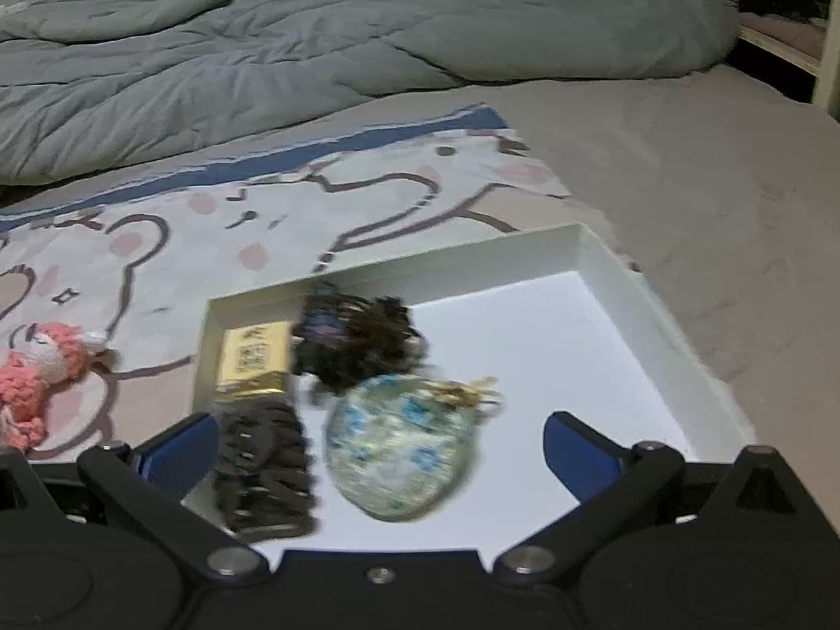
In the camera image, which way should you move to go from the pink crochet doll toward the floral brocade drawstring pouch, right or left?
right

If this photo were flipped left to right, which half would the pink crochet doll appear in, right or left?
right

